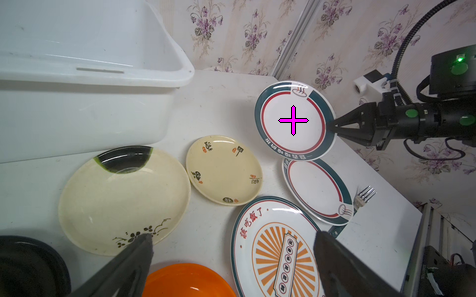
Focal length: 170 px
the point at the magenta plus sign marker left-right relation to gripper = right
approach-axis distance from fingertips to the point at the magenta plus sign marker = 28.5cm
